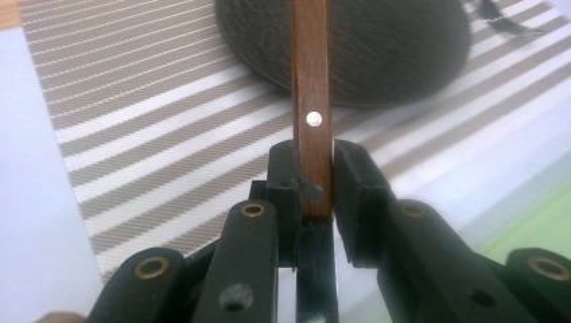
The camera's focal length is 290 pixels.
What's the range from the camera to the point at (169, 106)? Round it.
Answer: roughly 21cm
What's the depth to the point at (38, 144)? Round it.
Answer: roughly 19cm
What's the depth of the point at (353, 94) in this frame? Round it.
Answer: roughly 21cm
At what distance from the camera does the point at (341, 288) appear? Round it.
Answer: roughly 16cm
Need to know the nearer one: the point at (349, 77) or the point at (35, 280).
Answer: the point at (35, 280)
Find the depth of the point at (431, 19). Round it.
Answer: roughly 25cm
